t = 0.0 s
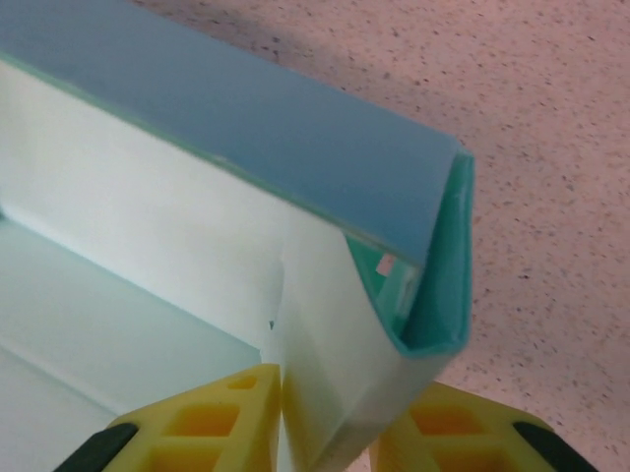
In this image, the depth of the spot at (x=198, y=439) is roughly 0.061 m.
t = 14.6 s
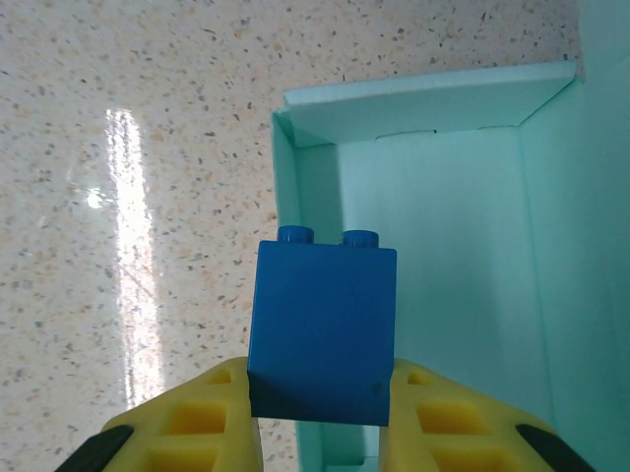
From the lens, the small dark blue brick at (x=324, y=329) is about 0.085 m away.
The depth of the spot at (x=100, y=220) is 0.173 m.
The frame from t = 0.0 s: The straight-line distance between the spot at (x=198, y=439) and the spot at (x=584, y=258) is 0.256 m.
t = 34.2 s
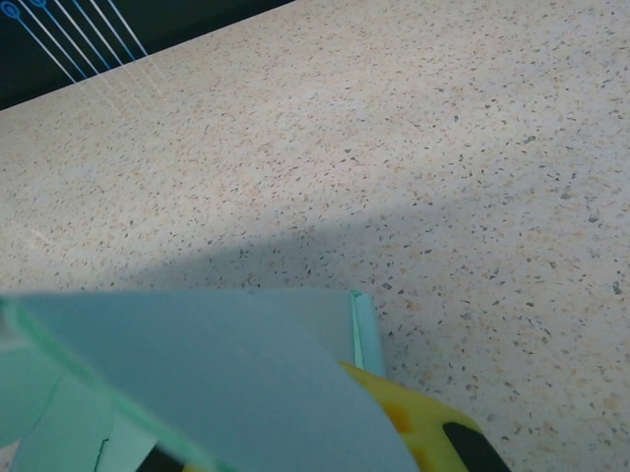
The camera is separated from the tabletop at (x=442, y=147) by 0.236 m.
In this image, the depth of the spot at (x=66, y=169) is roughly 0.367 m.
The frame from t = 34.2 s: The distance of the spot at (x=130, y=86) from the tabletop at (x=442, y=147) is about 0.360 m.
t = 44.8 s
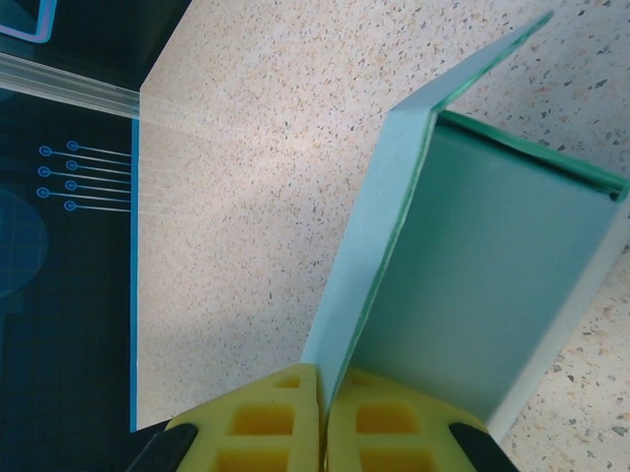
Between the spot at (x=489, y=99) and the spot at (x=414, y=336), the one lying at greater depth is the spot at (x=489, y=99).
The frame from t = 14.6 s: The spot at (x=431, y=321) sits 0.166 m from the camera.
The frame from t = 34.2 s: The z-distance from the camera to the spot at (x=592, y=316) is 0.160 m.
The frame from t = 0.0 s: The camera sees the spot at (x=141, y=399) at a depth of 0.182 m.
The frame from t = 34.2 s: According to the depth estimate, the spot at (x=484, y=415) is 0.153 m from the camera.
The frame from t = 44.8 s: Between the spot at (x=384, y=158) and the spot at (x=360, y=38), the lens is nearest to the spot at (x=384, y=158).
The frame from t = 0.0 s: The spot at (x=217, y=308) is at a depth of 0.184 m.
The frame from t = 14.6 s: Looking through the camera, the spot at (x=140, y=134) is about 0.174 m away.
